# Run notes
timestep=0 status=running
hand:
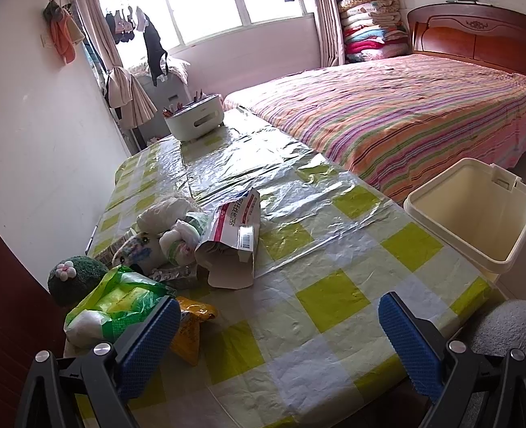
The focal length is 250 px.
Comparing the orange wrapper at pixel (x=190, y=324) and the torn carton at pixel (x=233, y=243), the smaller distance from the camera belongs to the orange wrapper.
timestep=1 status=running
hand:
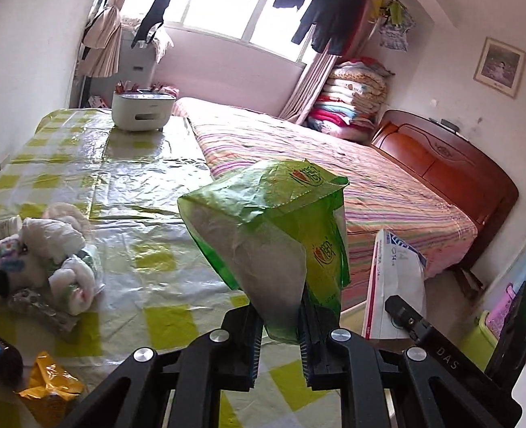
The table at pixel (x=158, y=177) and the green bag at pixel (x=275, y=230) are 47.8 cm apart.
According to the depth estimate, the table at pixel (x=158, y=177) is 50.2 cm from the camera.
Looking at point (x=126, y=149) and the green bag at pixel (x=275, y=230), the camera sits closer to the green bag at pixel (x=275, y=230).
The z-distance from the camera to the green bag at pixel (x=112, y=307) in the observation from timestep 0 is 21.5 cm.
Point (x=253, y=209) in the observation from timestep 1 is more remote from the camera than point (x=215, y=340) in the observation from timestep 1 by 2.4 cm.
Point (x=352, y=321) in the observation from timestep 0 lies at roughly 19.7 cm from the camera.
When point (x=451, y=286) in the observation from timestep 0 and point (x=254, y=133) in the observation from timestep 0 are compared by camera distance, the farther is point (x=254, y=133) in the observation from timestep 0.
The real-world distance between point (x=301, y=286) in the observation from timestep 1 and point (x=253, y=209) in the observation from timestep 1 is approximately 3.6 cm.
